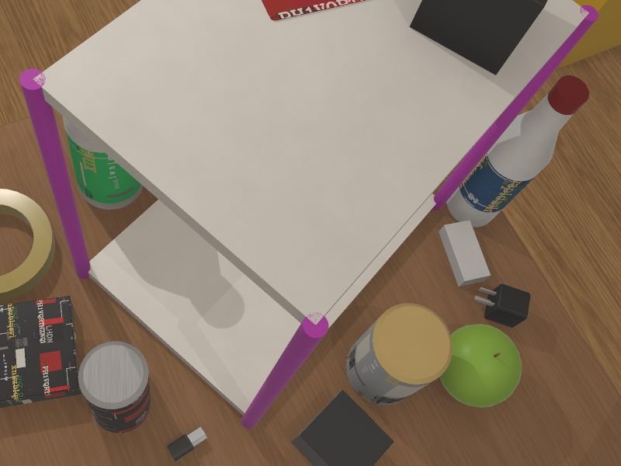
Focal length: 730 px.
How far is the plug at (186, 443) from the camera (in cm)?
63.9
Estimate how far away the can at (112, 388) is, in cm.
54.0
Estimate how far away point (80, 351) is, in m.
0.699
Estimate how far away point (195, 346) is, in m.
0.707
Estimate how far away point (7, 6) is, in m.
1.647
